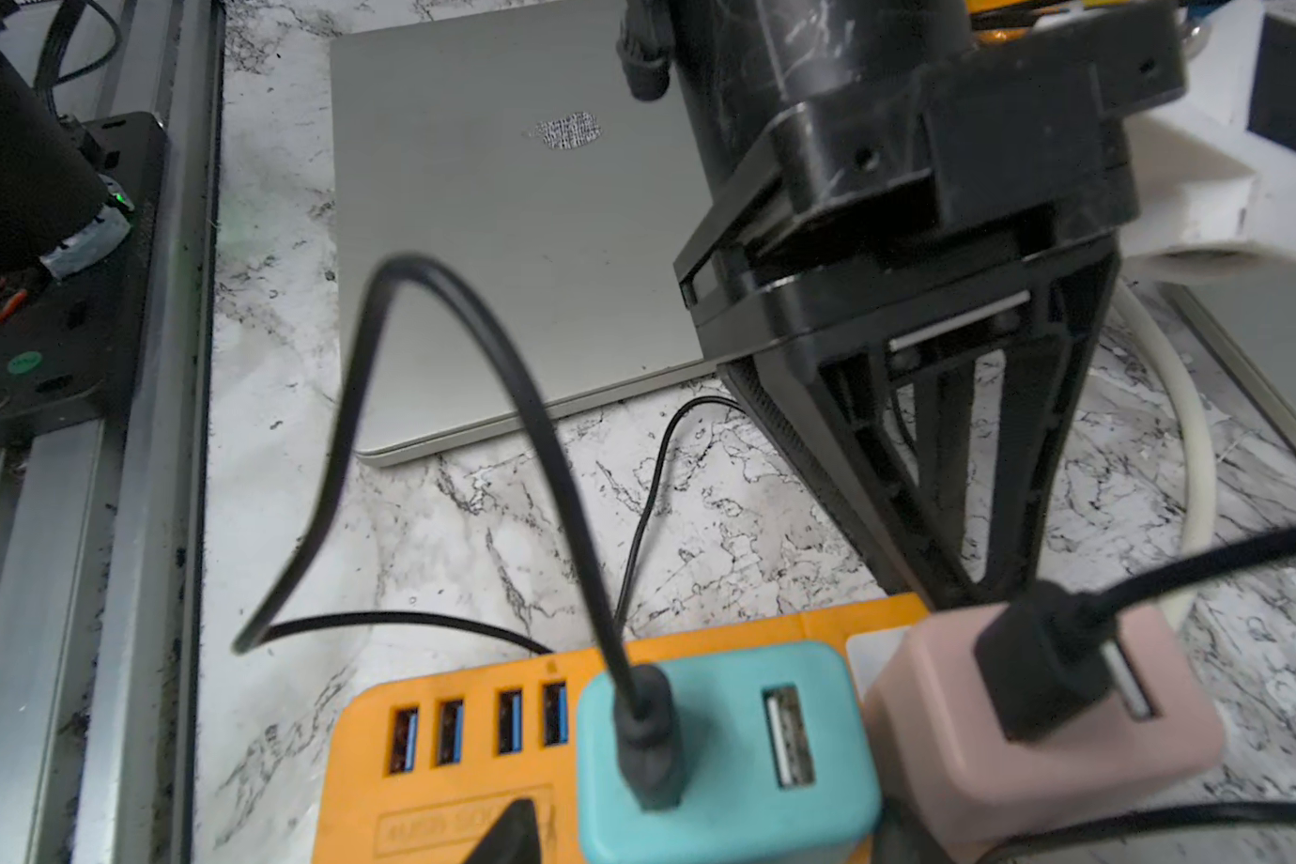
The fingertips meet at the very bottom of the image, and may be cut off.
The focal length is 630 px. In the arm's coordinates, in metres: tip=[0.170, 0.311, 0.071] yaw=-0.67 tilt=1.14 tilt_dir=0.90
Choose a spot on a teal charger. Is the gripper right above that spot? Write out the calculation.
Teal charger: at (748, 773)
Where the gripper would land: (714, 840)
Gap right in the image ≈ 0.005 m
Gap up in the image ≈ 0.004 m
Image right, in the arm's axes = (cos(yaw), sin(yaw)) = (cos(-0.67), sin(-0.67)) = (0.784, -0.621)
Image up, in the arm's axes = (-sin(yaw), cos(yaw)) = (0.621, 0.784)
Move = gap right × image right + gap up × image up = 0.005 × (0.784, -0.621) + 0.004 × (0.621, 0.784) = (0.006, 0.000) m
Target = tip + move = (0.170, 0.311) + (0.006, 0.000) = (0.176, 0.311) m
Distance to move = √(0.006² + 0.000²) = 0.006 m
Lined up (within 0.02 m)? 0.006 < 0.02, so yes
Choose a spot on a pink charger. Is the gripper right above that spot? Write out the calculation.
Pink charger: at (1100, 773)
Where the gripper would land: (714, 840)
Gap right in the image ≈ 0.052 m
Gap up in the image ≈ 0.004 m
Image right, in the arm's axes = (cos(yaw), sin(yaw)) = (cos(-0.67), sin(-0.67)) = (0.784, -0.621)
Image up, in the arm's axes = (-sin(yaw), cos(yaw)) = (0.621, 0.784)
Move = gap right × image right + gap up × image up = 0.052 × (0.784, -0.621) + 0.004 × (0.621, 0.784) = (0.043, -0.029) m
Target = tip + move = (0.170, 0.311) + (0.043, -0.029) = (0.213, 0.282) m
Distance to move = √(0.043² + (-0.029)²) = 0.052 m
Lined up (within 0.02 m)? 0.052 ≥ 0.02, so no
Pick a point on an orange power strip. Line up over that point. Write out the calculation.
Orange power strip: at (454, 812)
Where the gripper would land: (714, 840)
Gap right in the image ≈ -0.051 m
Gap up in the image ≈ 0.009 m
Image right, in the arm's axes = (cos(yaw), sin(yaw)) = (cos(-0.67), sin(-0.67)) = (0.784, -0.621)
Image up, in the arm's axes = (-sin(yaw), cos(yaw)) = (0.621, 0.784)
Move = gap right × image right + gap up × image up = -0.051 × (0.784, -0.621) + 0.009 × (0.621, 0.784) = (-0.034, 0.039) m
Target = tip + move = (0.170, 0.311) + (-0.034, 0.039) = (0.136, 0.350) m
Distance to move = √((-0.034)² + 0.039²) = 0.052 m
Lined up before the move (within 0.02 m)? 0.052 ≥ 0.02, so no
